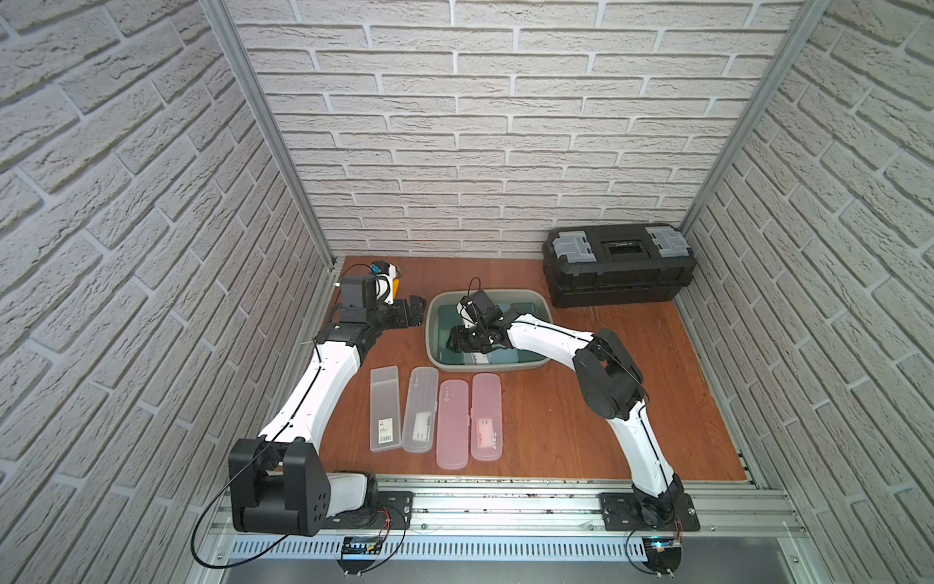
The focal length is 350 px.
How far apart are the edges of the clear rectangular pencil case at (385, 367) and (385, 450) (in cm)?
21.0
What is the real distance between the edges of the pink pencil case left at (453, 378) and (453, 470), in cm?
22.0
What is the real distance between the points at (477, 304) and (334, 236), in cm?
66.6
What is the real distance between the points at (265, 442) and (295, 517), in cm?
9.5
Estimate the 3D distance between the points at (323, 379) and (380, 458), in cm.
42.2
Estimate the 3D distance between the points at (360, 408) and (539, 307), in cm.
57.4
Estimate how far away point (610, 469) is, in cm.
82.1
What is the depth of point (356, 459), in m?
0.83
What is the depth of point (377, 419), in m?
0.86
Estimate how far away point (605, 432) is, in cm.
86.5
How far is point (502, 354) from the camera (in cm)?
98.7
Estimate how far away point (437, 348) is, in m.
0.99
